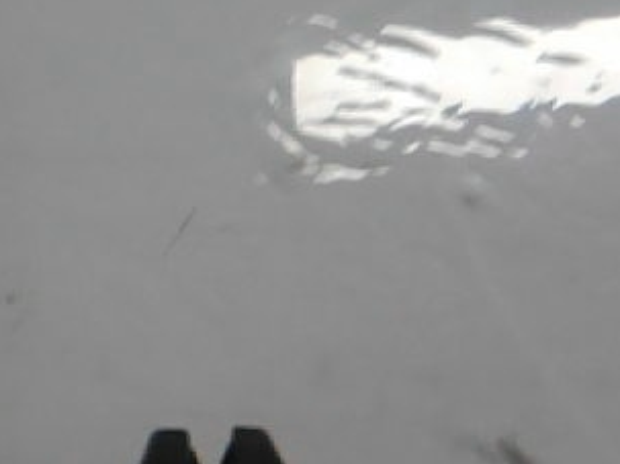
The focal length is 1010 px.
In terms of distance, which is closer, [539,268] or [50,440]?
[50,440]

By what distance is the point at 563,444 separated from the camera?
0.277 metres

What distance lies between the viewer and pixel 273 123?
0.306 meters

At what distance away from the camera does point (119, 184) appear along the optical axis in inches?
11.66

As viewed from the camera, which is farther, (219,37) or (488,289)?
(219,37)

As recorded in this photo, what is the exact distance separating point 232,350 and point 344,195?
2.25 inches

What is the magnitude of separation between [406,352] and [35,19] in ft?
0.508

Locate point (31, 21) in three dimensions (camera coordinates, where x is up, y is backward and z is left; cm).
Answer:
(6.7, -31.3, 8.8)

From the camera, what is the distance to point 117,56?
0.311m

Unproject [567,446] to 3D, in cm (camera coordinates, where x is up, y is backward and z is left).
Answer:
(-5.6, -27.6, -6.7)

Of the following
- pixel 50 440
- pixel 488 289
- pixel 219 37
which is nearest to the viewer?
pixel 50 440

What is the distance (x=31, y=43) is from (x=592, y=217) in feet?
0.580

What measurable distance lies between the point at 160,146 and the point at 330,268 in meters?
0.063

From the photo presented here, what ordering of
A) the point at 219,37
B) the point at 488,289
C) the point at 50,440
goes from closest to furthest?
the point at 50,440 < the point at 488,289 < the point at 219,37

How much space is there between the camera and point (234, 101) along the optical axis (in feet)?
1.009

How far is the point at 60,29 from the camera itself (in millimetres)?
313

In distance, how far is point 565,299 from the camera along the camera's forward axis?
0.952 ft

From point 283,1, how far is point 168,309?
0.107 metres

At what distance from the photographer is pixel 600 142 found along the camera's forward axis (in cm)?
30.8

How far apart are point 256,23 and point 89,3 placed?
0.054 m

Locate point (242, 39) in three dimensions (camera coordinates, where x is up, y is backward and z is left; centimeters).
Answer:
(6.0, -31.5, 2.1)

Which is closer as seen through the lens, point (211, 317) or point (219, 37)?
point (211, 317)

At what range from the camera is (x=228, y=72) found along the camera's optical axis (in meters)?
0.311
